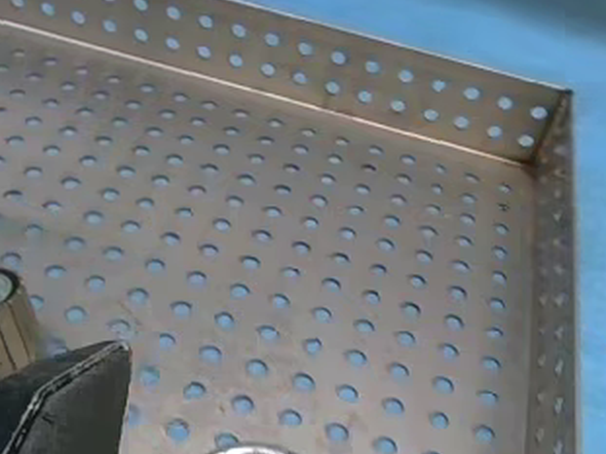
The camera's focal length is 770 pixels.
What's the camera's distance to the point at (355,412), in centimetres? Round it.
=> It's roughly 22 cm from the lens.
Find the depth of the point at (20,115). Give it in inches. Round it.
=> Depth: 12 in.
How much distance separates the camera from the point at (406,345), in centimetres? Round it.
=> Roughly 25 cm from the viewpoint.
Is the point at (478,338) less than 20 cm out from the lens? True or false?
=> false
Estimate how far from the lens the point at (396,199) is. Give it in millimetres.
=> Close to 310 mm.
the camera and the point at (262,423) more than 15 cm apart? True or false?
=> true
